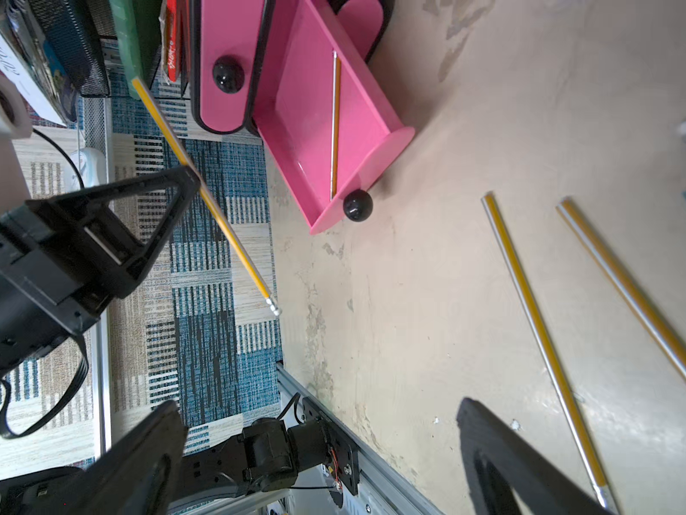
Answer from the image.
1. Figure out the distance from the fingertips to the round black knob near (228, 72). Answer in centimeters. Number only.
30.0
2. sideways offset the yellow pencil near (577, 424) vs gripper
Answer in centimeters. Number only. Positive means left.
-15.1
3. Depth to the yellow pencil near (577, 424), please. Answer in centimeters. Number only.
17.0
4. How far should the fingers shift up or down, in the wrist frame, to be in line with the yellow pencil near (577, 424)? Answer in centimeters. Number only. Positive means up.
-7.1
